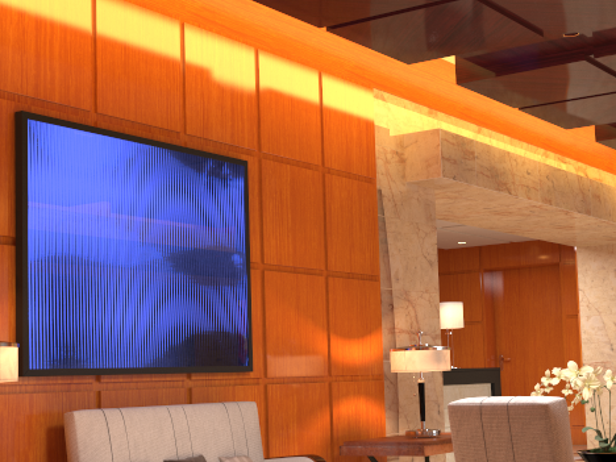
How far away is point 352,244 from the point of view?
920 cm

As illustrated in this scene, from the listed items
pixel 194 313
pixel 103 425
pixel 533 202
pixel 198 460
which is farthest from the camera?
pixel 533 202

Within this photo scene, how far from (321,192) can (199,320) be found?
183 cm

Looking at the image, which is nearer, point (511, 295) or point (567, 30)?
point (567, 30)

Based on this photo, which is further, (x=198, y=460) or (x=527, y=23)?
(x=527, y=23)

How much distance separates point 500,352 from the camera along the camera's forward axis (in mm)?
17937

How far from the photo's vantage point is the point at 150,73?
7458 millimetres

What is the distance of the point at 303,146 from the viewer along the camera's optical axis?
345 inches

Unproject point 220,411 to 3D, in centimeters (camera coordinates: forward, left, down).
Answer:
(727, 54, 112)

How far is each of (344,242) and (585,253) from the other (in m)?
7.29

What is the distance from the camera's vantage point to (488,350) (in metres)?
17.8

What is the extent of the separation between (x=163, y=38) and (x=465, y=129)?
14.1 ft

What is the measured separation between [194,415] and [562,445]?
3322 millimetres

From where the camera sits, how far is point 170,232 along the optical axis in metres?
7.38

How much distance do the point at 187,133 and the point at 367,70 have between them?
248 centimetres

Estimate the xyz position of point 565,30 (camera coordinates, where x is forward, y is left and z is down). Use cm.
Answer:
(763, -169, -131)

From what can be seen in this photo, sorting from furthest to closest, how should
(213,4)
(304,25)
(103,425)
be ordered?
(304,25) > (213,4) > (103,425)

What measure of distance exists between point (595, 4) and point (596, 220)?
6172 millimetres

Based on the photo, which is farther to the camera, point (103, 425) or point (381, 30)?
point (381, 30)

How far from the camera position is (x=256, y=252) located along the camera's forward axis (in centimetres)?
816

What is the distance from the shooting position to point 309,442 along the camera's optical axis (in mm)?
8463

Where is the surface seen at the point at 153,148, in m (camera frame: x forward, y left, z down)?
(7.33, 0.96, -0.52)

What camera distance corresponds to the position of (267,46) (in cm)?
857
